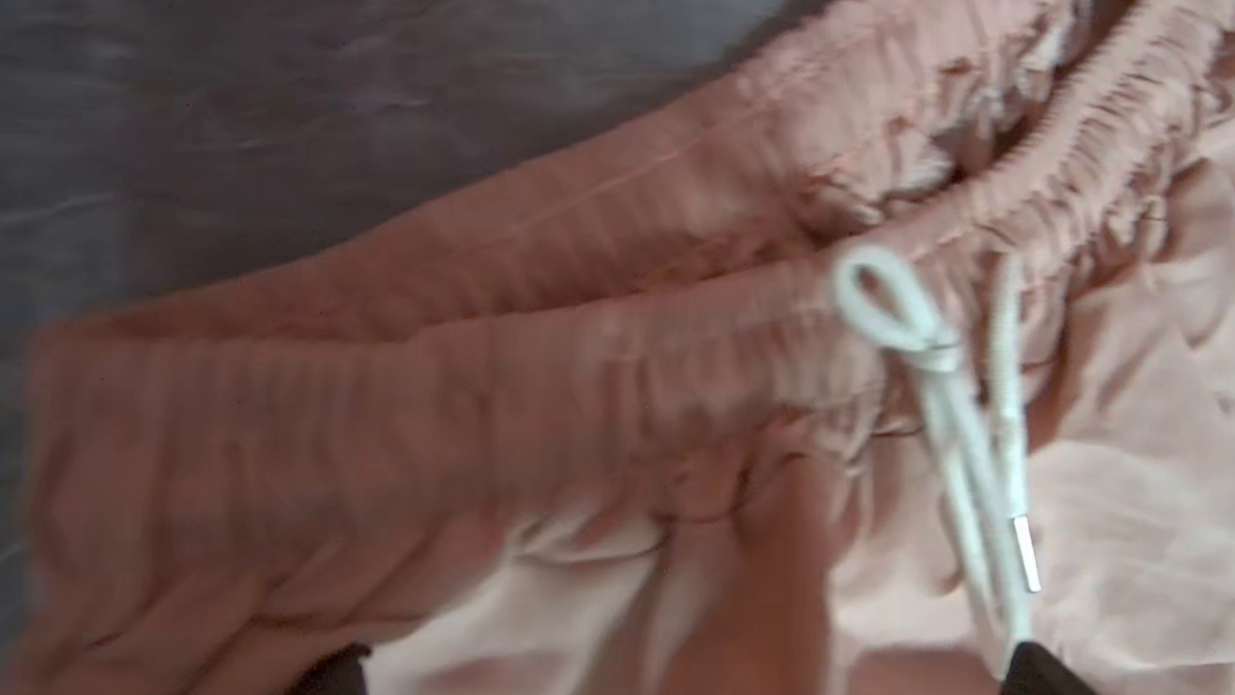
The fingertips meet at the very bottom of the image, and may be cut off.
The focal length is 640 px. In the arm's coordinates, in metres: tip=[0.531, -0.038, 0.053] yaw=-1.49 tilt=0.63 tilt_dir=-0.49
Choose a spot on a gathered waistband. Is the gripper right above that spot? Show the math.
Gathered waistband: at (767, 302)
Where the gripper would land: (631, 623)
Error right in the image: about 0.025 m
Error up in the image: about 0.055 m
Image right, in the arm's axes = (cos(yaw), sin(yaw)) = (cos(-1.49), sin(-1.49)) = (0.081, -0.997)
Image up, in the arm's axes = (-sin(yaw), cos(yaw)) = (0.997, 0.081)
Move = error right * image right + error up * image up = 0.025 * (0.081, -0.997) + 0.055 * (0.997, 0.081) = (0.057, -0.020) m
Goal = tip + move = (0.531, -0.038) + (0.057, -0.020) = (0.588, -0.058) m
Length of the move = sqrt(0.057^2 + (-0.020)^2) = 0.060 m
Lined up (within 0.02 m)? 0.060 >= 0.02, so no
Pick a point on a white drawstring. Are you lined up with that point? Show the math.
White drawstring: at (918, 342)
Where the gripper would land: (631, 623)
Error right in the image: about 0.051 m
Error up in the image: about 0.048 m
Image right, in the arm's axes = (cos(yaw), sin(yaw)) = (cos(-1.49), sin(-1.49)) = (0.081, -0.997)
Image up, in the arm's axes = (-sin(yaw), cos(yaw)) = (0.997, 0.081)
Move = error right * image right + error up * image up = 0.051 * (0.081, -0.997) + 0.048 * (0.997, 0.081) = (0.052, -0.047) m
Goal = tip + move = (0.531, -0.038) + (0.052, -0.047) = (0.583, -0.085) m
Length of the move = sqrt(0.052^2 + (-0.047)^2) = 0.070 m
Lined up (within 0.02 m)? 0.070 >= 0.02, so no
